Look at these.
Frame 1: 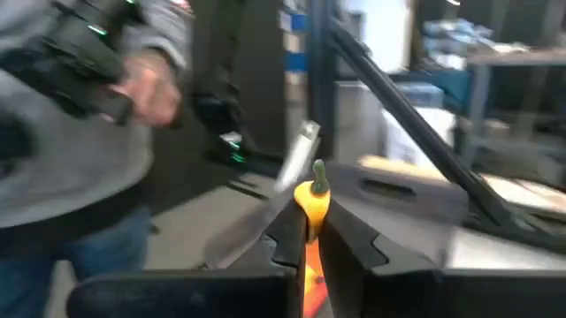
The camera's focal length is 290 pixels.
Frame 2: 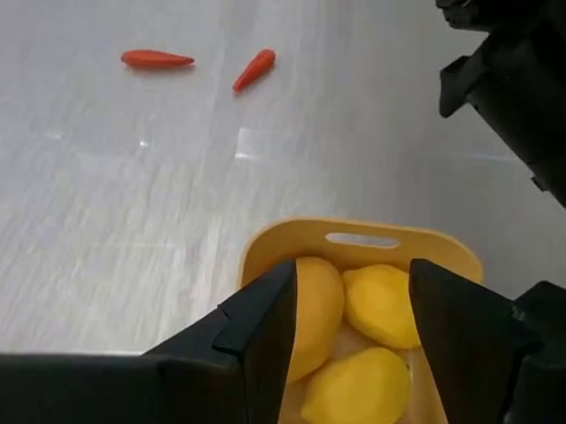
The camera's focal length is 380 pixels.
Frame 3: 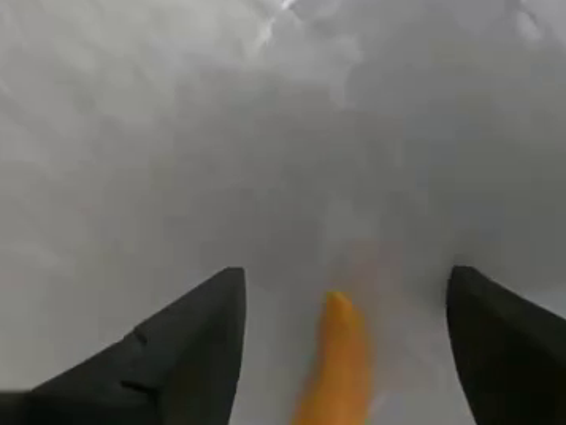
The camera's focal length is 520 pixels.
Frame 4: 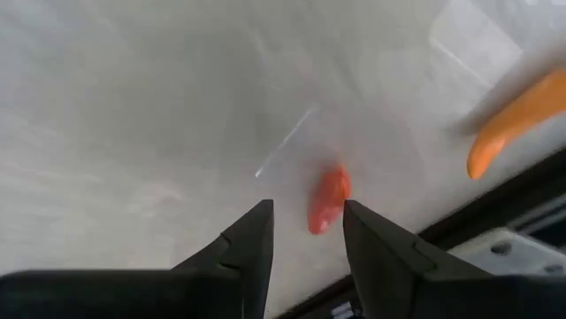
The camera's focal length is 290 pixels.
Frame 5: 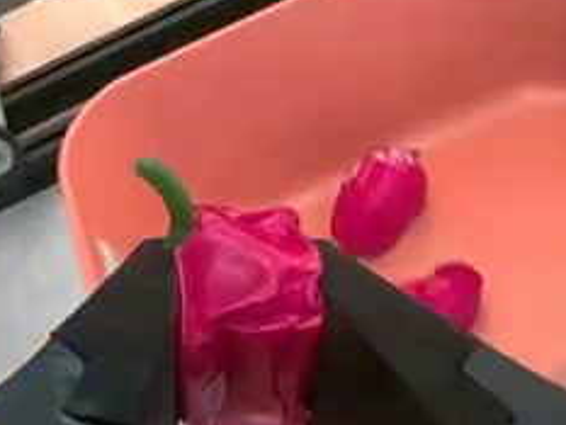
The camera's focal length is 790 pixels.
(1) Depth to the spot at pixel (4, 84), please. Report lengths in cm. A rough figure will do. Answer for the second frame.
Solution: 34 cm.
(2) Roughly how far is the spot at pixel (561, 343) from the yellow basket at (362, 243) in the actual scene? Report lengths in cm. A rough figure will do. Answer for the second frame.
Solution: 20 cm.
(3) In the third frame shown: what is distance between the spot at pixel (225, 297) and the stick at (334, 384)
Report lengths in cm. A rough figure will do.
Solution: 4 cm.
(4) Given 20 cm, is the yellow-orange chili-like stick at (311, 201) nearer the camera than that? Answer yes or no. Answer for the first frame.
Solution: Yes.
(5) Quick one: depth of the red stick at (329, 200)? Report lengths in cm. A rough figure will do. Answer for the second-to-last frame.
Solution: 13 cm.
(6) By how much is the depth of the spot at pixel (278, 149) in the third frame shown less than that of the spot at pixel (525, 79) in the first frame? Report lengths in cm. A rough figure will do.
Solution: 195 cm.
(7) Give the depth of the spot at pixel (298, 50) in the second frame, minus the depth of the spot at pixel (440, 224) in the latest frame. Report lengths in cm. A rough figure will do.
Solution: 8 cm.
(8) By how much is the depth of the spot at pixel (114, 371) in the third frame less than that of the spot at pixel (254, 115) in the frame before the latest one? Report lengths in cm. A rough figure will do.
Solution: 3 cm.
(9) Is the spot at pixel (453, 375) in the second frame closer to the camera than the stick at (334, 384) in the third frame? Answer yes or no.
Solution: Yes.
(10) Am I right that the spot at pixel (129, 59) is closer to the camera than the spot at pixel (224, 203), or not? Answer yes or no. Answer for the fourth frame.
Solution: Yes.
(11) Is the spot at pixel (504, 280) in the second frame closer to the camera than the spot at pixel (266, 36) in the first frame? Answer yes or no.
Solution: Yes.
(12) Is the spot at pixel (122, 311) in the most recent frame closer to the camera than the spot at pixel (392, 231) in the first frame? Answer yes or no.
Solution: Yes.
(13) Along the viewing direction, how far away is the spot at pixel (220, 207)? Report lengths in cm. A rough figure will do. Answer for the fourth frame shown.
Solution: 14 cm.
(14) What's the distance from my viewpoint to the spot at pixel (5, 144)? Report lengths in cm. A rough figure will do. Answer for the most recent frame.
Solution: 37 cm.
